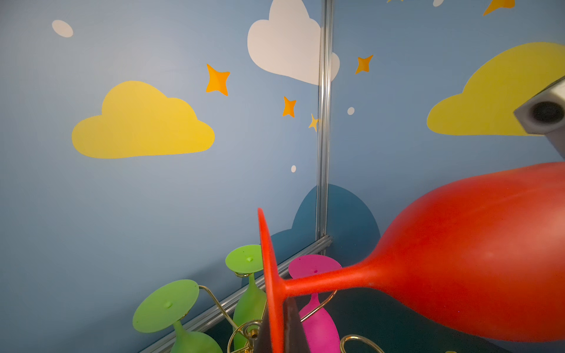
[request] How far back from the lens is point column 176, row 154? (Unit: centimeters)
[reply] roughly 44 centimeters
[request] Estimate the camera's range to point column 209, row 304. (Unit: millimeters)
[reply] roughly 566 millimeters
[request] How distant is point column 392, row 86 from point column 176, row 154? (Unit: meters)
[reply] roughly 0.63 meters
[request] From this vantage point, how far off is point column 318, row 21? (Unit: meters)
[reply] roughly 0.66 meters
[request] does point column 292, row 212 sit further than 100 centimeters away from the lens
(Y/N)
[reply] N
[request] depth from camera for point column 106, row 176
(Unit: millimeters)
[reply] roughly 364 millimeters
